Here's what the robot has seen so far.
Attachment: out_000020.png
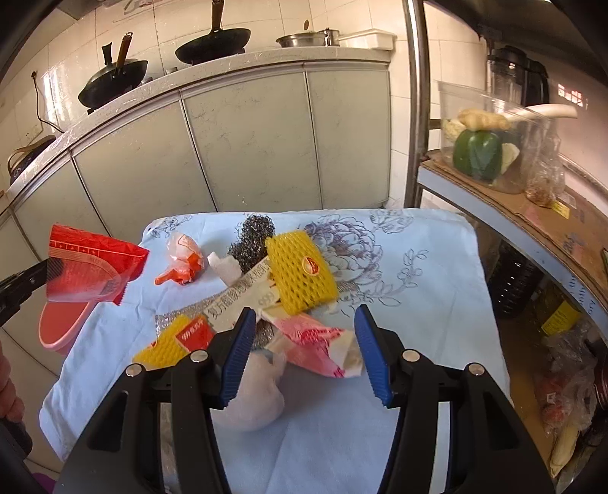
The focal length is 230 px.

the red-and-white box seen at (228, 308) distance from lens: 18.7cm
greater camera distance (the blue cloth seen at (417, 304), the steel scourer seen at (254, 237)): The steel scourer
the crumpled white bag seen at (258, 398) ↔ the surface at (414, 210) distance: 28.4cm
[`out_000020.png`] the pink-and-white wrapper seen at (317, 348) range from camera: 16.6cm
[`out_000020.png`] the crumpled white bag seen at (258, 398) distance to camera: 12.6cm
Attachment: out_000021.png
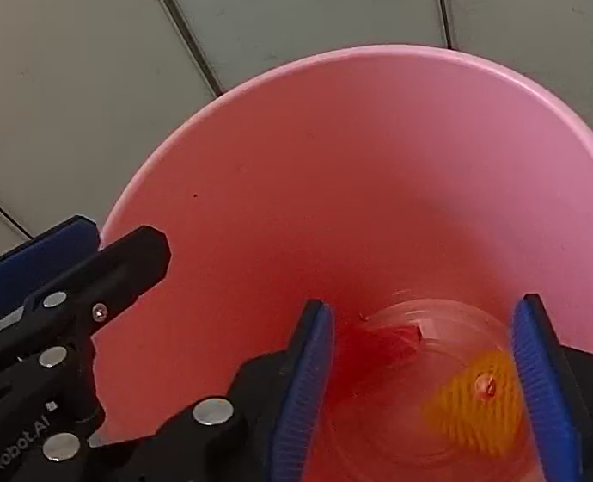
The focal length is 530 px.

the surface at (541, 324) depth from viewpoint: 9.9cm
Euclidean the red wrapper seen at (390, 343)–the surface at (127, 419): 24.4cm
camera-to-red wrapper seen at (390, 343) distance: 39.7cm
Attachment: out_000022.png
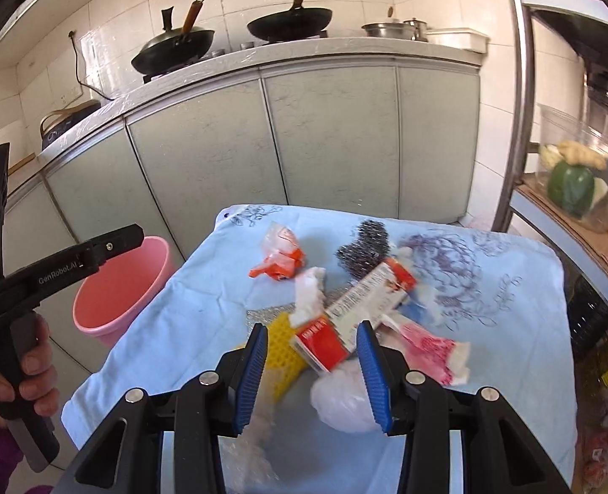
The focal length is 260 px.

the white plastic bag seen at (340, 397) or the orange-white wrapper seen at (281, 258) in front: The white plastic bag
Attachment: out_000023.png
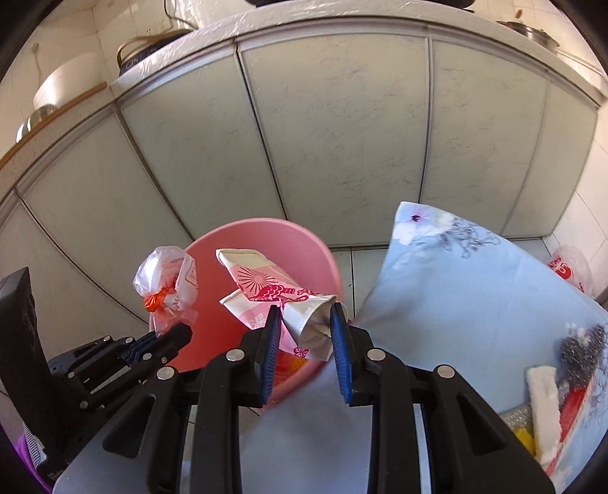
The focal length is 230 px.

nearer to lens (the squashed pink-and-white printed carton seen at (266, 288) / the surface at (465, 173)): The squashed pink-and-white printed carton seen at (266, 288)
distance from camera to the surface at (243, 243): 31.5cm
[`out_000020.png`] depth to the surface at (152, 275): 28.6cm
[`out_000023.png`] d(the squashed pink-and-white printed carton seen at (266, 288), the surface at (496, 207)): 81.1cm
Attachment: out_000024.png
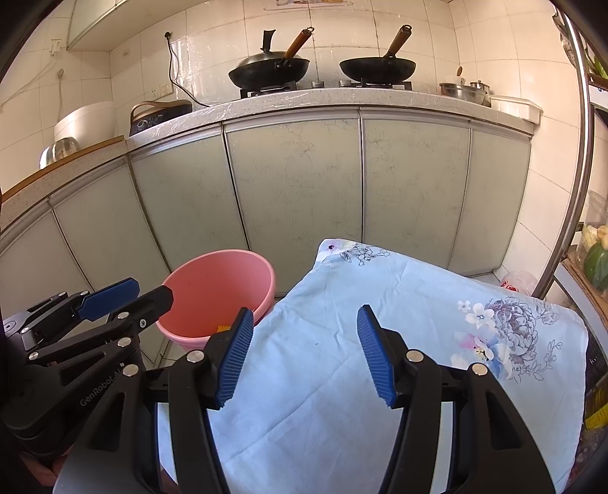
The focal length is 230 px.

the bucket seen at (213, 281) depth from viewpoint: 46.6cm
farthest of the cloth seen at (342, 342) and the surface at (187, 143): The surface at (187, 143)
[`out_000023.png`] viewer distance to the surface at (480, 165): 47.8cm
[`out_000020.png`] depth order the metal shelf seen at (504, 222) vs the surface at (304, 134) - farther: The surface at (304, 134)
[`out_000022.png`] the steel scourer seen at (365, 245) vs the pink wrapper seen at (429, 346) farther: The steel scourer
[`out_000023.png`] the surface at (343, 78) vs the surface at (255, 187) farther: The surface at (255, 187)
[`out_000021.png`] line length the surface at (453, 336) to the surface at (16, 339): 33.1cm
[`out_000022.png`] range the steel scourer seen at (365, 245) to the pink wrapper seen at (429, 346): 11.9cm
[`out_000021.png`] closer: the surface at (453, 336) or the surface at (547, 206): The surface at (547, 206)
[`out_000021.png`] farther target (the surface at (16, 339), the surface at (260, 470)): The surface at (16, 339)
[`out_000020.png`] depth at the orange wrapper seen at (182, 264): 24.8cm
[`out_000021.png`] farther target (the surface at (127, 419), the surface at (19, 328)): The surface at (127, 419)
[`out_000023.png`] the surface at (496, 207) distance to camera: 57.6cm
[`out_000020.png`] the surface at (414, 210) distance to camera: 28.9cm
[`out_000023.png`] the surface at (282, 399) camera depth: 16.3cm
